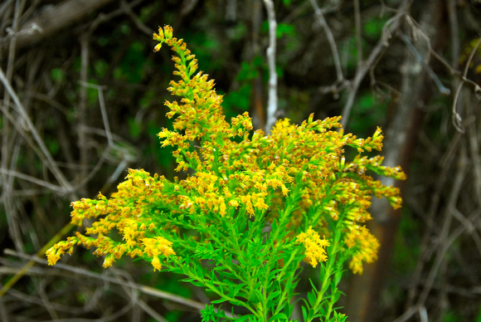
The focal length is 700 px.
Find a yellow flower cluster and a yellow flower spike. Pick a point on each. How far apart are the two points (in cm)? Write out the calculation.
Yellow flower cluster: at (236, 182), depth ≈ 43.5 cm
Yellow flower spike: at (313, 246), depth ≈ 41.5 cm
Offset across the image ≈ 5.9 cm
Depth offset = 43.5 − 41.5 = 2.0 cm
Distance = √(offset across the image² + depth offset²) = √(5.9² + 2.0²) = 6.2 cm
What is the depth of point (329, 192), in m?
0.461
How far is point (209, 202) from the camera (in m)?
0.409
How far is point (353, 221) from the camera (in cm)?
46.9
